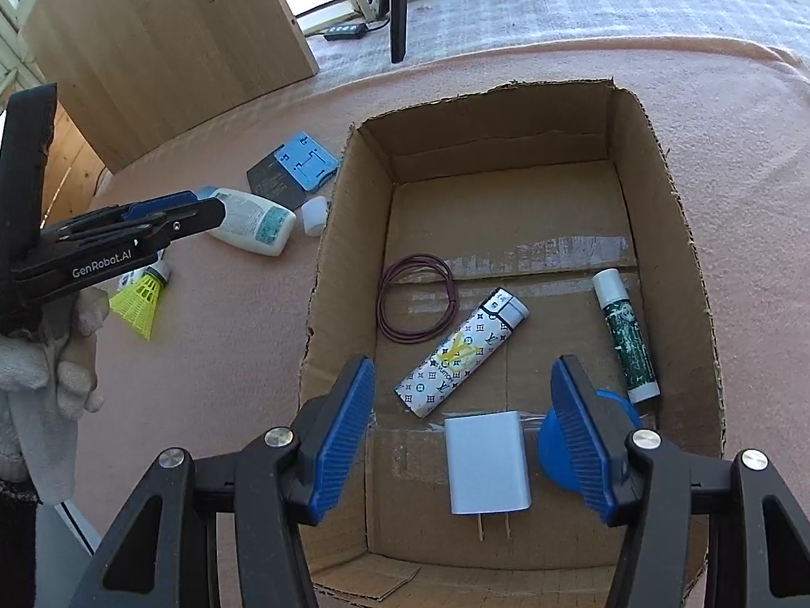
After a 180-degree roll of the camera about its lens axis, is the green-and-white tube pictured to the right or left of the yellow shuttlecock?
left
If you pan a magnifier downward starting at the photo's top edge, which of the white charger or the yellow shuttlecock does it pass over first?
the yellow shuttlecock
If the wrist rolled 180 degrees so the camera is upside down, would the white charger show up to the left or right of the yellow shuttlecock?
left
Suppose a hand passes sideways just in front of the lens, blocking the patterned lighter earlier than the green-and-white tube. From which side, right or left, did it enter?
left
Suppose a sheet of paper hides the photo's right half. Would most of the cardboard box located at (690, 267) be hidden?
yes
